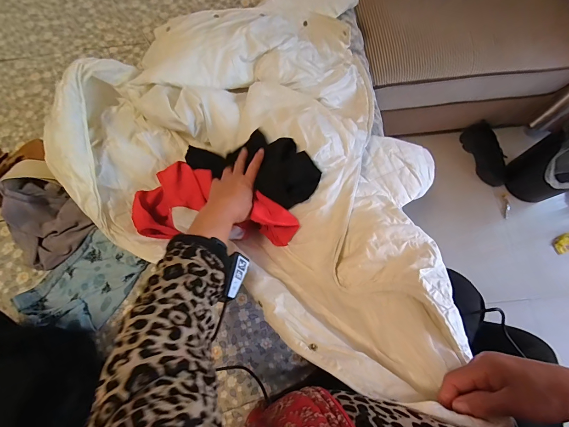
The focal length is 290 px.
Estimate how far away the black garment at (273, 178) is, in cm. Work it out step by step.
Opposite edges: (188, 146), (309, 198)
Actual size ≈ 23.9 cm
Apparent size = √((309 - 188)² + (198 - 146)²) = 132 px
Depth = focal length × actual size / apparent size = 290 × 23.9 / 132 = 52.5 cm
